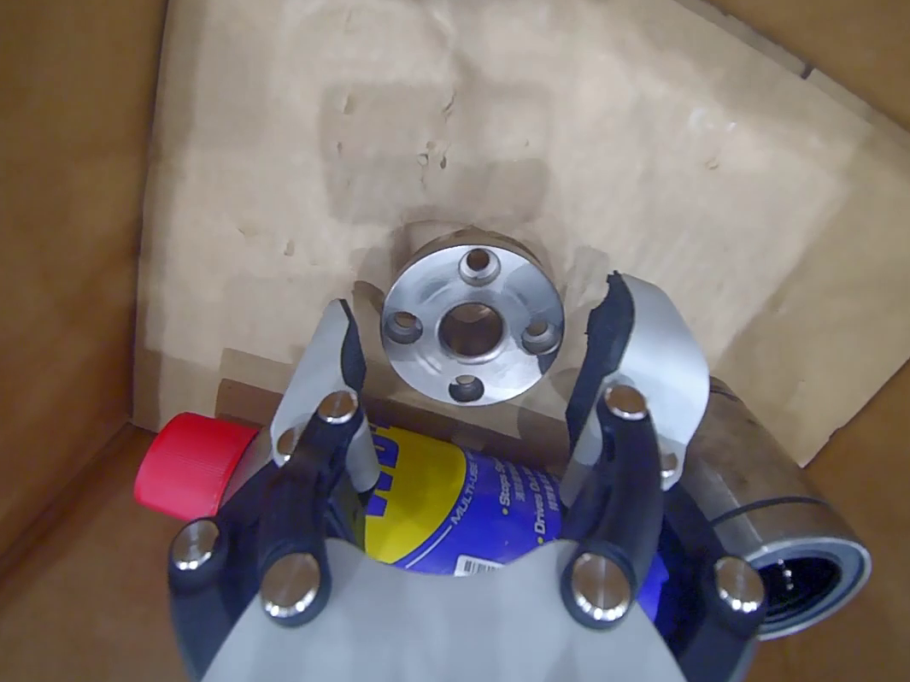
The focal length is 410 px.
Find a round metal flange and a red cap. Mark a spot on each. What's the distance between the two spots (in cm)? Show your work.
Round metal flange: pixel (471, 332), depth ≈ 13.0 cm
Red cap: pixel (190, 462), depth ≈ 12.4 cm
Difference in the image plane ≈ 9.5 cm
Depth difference = 13.0 − 12.4 = 0.6 cm
Straight-line distance = √(difference in the image plane² + depth difference²) = √(9.5² + 0.6²) = 9.5 cm
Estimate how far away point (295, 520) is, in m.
0.067
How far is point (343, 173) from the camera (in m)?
0.126
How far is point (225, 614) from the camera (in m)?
0.061
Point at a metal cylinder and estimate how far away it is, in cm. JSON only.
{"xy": [773, 520], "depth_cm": 9.7}
